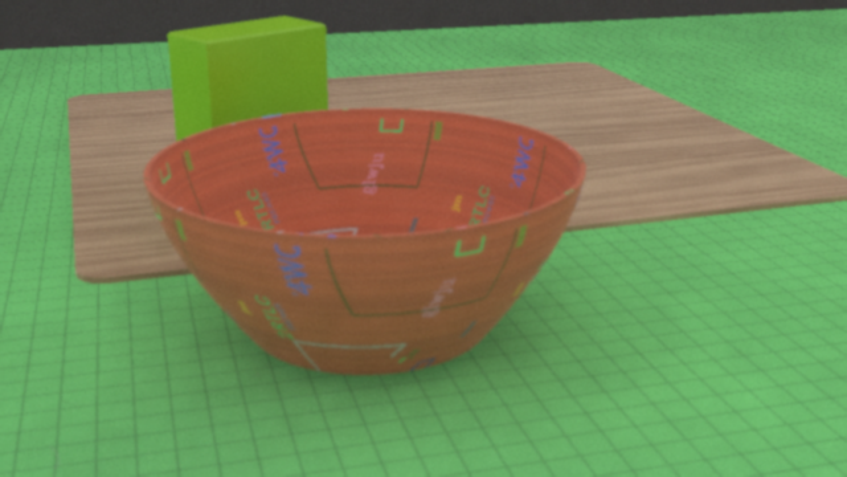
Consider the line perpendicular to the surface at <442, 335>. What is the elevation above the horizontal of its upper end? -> About 34°
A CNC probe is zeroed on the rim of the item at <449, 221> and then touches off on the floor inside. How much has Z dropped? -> About 40 millimetres
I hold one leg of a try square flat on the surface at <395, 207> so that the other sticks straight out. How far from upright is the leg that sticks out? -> About 59°
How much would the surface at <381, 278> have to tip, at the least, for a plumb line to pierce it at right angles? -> About 70°
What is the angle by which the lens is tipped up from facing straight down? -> About 69°
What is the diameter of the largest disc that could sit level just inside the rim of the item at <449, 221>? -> About 109 millimetres
